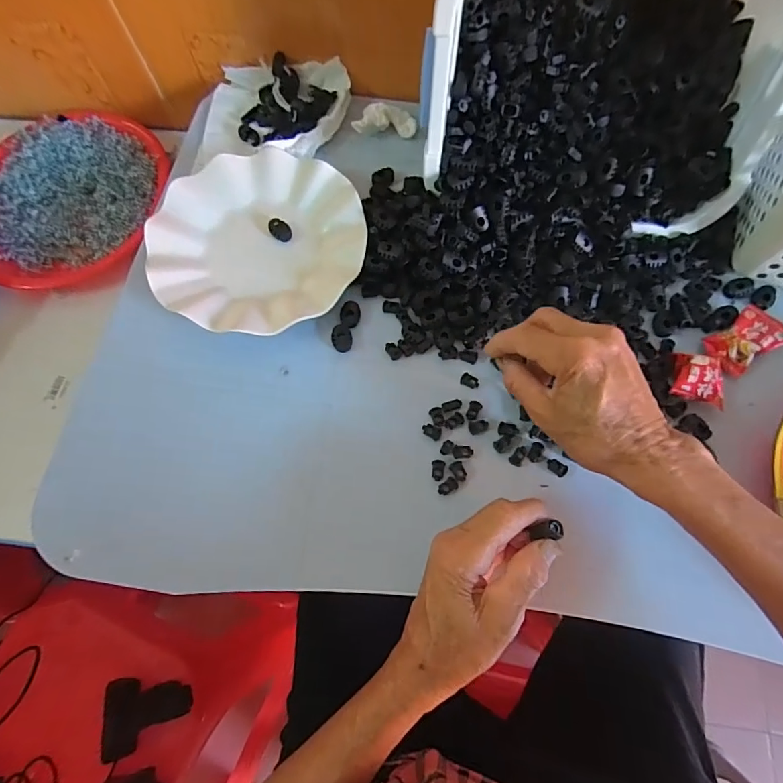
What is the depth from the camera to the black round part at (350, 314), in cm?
38.1
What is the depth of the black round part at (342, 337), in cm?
37.4
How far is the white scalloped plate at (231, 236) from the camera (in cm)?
39.2
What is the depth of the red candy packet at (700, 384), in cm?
35.0
